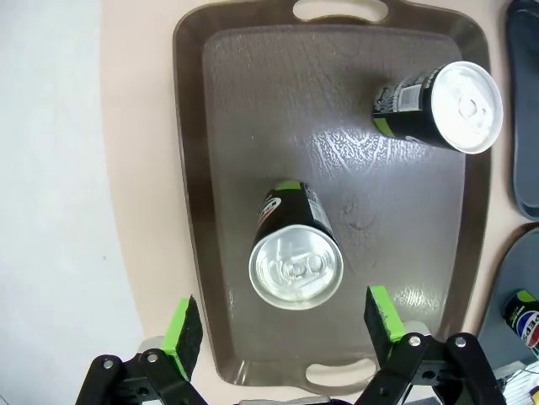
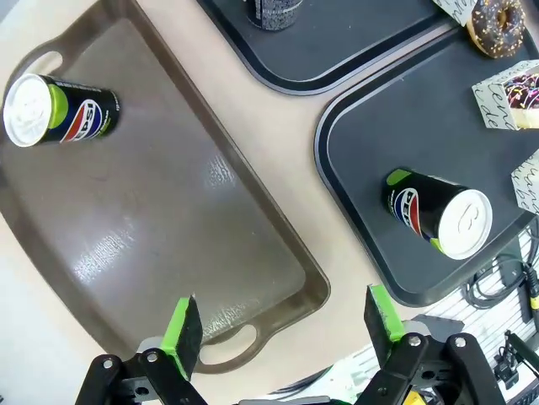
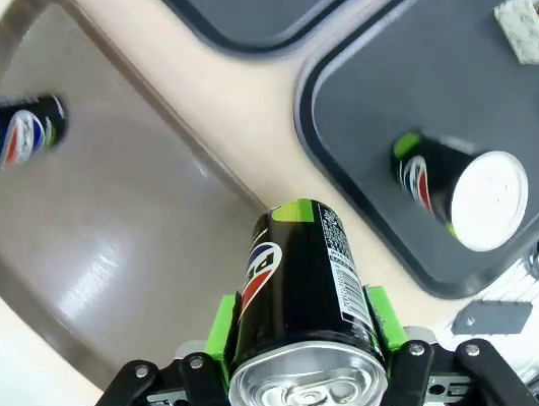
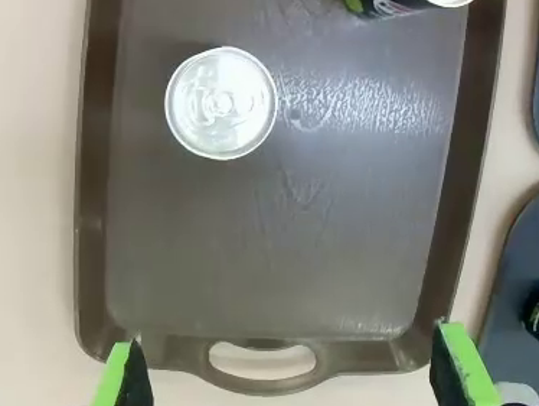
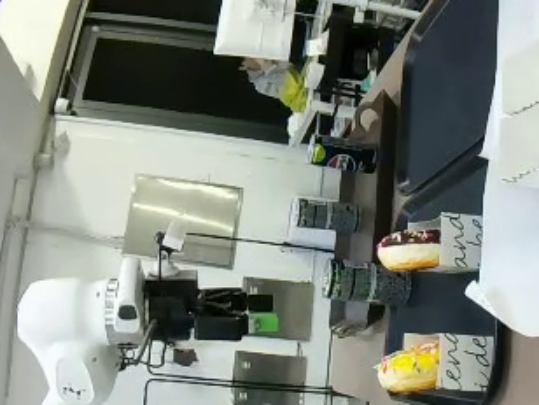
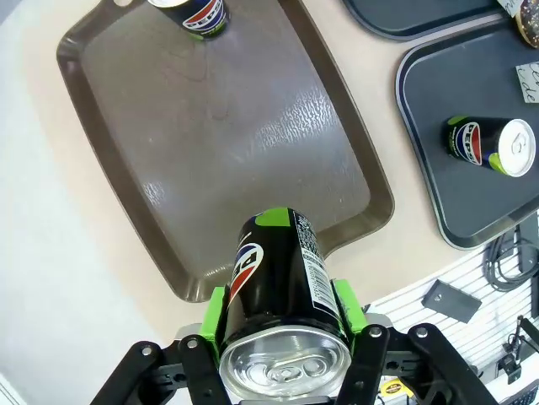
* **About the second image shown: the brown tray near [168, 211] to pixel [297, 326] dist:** 7.8in.
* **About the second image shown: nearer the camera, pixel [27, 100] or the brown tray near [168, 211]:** Pixel [27, 100].
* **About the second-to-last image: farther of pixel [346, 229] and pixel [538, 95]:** Pixel [346, 229].
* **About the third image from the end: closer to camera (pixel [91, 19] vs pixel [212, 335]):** Pixel [91, 19].
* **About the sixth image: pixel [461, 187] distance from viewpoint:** 13.2in.
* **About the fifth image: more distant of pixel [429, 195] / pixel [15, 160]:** Pixel [15, 160].
